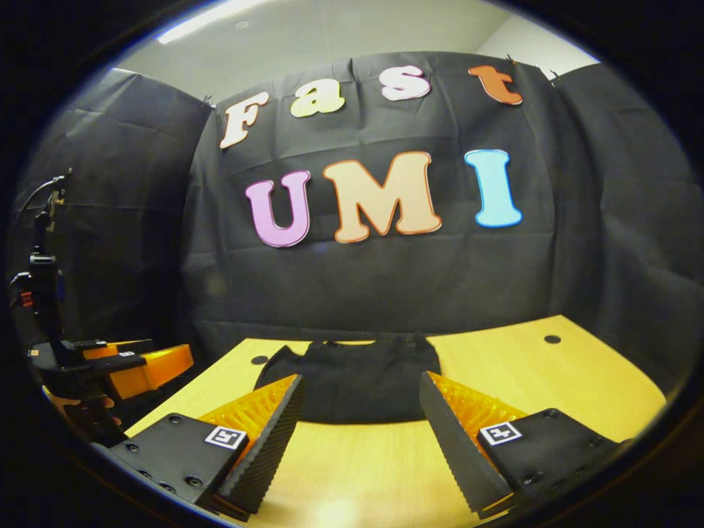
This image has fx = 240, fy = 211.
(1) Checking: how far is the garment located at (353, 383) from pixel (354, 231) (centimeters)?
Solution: 53.9 cm.
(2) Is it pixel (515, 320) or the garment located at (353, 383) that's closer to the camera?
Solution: The garment located at (353, 383).
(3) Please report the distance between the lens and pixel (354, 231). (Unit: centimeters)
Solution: 80.4 cm.
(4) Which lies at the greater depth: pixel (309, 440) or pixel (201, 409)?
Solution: Pixel (201, 409).
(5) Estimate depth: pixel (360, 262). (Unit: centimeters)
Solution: 81.2 cm.
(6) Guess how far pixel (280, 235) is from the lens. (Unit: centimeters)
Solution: 87.4 cm.
